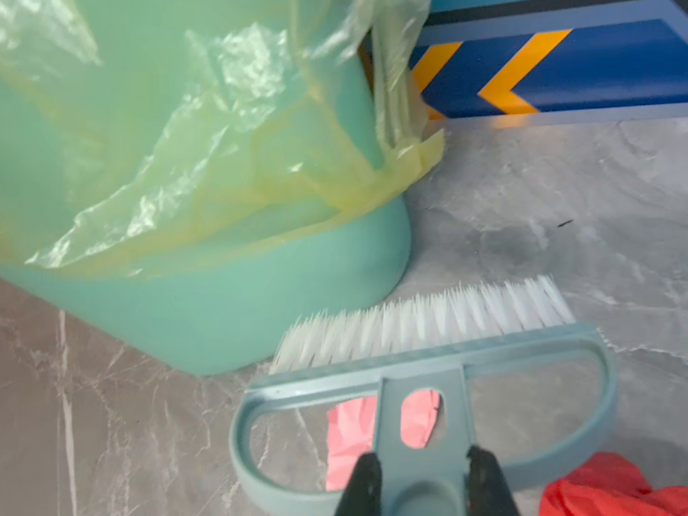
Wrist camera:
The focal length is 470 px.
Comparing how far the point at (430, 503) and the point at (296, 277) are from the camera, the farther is the point at (296, 277).
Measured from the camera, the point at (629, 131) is 30.7 cm away.
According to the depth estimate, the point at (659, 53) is 30.2 cm from the camera.
